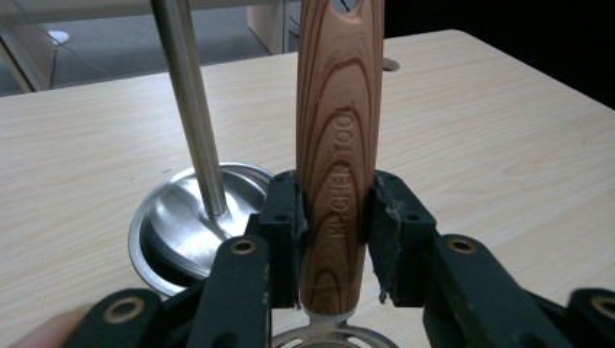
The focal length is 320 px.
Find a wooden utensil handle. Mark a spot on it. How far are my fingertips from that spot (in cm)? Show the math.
Where the fingertips would meet: pixel (334, 195), depth ≈ 11.4 cm
Wooden utensil handle: pixel (337, 145), depth ≈ 8.9 cm
Forward = object depth - fingertip depth = 8.9 - 11.4 = -2.5 cm
Right of the fingertips ≈ -0.1 cm
Down from the fingertips ≈ -1.6 cm
Distance = sqrt(forward^2 + right^2 + down^2) = sqrt((-2.5)^2 + (-0.1)^2 + (-1.6)^2) = 3.0 cm
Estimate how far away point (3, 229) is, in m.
0.26
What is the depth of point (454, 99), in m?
0.47
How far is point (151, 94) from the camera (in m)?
0.41
